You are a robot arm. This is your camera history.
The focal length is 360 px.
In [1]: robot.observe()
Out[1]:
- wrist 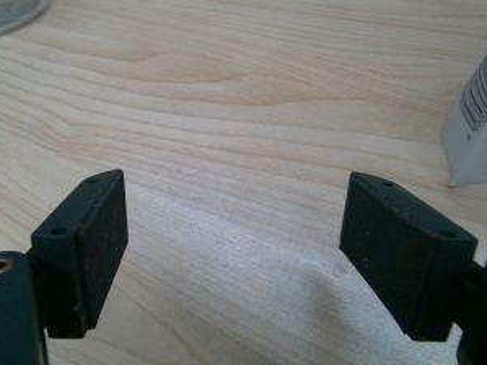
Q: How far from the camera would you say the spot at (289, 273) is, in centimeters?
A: 12.0 cm.
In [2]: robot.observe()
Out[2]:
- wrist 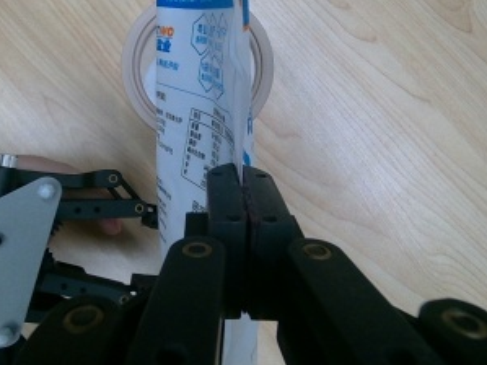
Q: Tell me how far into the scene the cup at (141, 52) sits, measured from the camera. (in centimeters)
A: 17.9 cm.
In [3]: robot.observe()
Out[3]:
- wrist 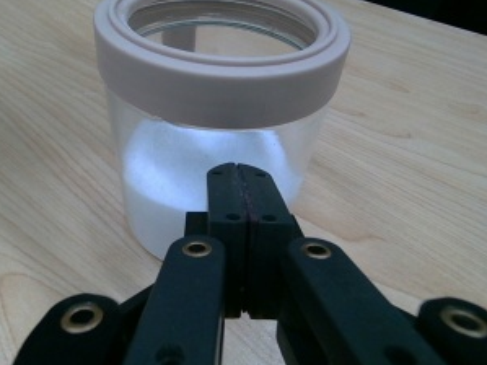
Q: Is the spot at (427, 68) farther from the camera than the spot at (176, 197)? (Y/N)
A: Y.
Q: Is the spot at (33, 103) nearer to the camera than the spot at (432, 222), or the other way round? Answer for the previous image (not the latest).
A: The spot at (33, 103).
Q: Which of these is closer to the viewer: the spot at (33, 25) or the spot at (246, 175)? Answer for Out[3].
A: The spot at (246, 175).
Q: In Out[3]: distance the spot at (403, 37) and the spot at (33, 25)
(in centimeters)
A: 34.9 cm.
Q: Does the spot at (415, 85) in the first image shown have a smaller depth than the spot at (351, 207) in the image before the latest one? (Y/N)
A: Y.
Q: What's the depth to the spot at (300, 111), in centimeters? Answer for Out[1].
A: 16.6 cm.
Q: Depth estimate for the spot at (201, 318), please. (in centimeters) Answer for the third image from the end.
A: 11.0 cm.
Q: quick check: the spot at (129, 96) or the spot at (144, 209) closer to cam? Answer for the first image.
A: The spot at (144, 209).
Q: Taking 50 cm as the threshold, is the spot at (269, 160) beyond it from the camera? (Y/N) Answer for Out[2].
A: N.
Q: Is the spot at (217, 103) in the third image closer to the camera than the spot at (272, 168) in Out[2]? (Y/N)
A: Y.
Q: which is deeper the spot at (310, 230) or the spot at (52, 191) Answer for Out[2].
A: The spot at (310, 230).
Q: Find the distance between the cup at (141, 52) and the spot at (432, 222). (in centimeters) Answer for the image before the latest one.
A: 25.7 cm.
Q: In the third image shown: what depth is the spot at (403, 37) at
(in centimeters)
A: 36.1 cm.
